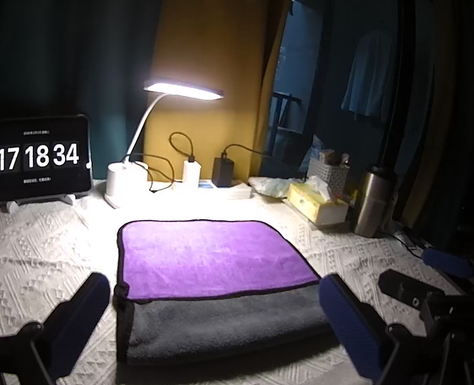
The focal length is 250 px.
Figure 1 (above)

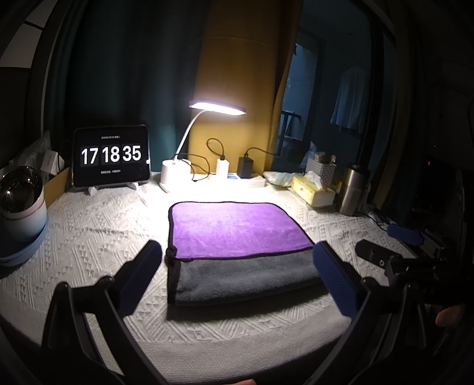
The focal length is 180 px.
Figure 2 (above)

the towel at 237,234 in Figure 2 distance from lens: 377 millimetres.
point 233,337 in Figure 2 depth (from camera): 173 millimetres.
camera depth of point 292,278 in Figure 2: 255 millimetres.
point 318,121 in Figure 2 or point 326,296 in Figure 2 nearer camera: Point 326,296 in Figure 2.
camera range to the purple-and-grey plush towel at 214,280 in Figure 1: 336 millimetres.
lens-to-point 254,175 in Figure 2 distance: 687 millimetres.
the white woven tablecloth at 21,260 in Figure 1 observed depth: 251 millimetres.
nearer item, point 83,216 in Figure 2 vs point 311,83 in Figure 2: Point 83,216 in Figure 2.
